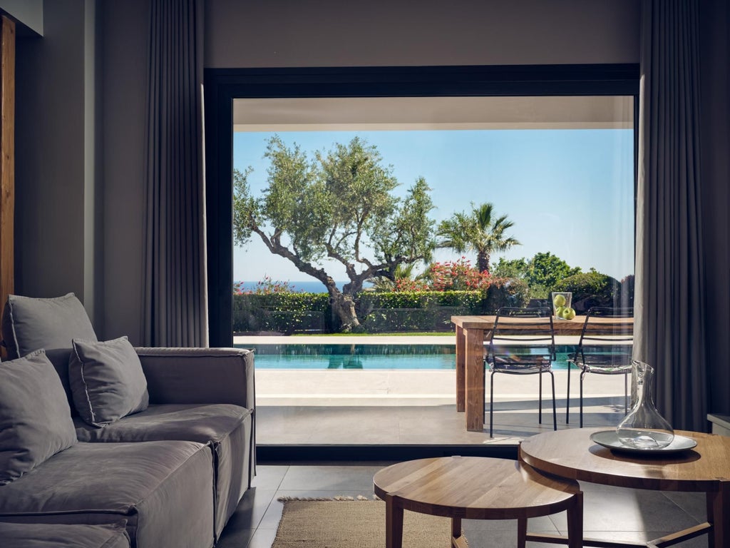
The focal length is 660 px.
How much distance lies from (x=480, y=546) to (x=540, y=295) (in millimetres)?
1786

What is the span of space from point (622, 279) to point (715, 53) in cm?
144

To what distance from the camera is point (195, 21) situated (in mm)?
3941

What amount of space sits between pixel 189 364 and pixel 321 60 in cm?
198

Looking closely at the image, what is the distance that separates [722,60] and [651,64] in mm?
455

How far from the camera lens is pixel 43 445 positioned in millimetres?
2131

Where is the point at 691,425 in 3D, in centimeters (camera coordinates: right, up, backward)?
(187, -87, -380)

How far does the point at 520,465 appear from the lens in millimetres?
2328

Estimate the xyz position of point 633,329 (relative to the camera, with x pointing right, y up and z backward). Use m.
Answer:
(1.60, -0.33, -3.95)

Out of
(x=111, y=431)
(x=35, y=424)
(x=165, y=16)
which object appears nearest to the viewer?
(x=35, y=424)

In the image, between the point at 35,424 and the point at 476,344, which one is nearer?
the point at 35,424

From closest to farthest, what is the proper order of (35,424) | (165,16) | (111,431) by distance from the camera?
(35,424) → (111,431) → (165,16)

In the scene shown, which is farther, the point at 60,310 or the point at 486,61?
the point at 486,61

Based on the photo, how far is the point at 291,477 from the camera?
11.9 feet

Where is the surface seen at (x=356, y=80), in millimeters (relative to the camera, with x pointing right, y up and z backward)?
(-54, 1173, -4027)

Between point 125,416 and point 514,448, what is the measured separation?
2275mm

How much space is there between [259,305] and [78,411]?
1521 millimetres

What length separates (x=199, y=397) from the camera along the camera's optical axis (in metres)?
3.24

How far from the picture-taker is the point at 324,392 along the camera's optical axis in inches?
162

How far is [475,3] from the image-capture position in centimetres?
398

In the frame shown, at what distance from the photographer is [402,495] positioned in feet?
6.52

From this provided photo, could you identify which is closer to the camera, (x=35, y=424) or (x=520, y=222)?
(x=35, y=424)

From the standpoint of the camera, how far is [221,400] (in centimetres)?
325
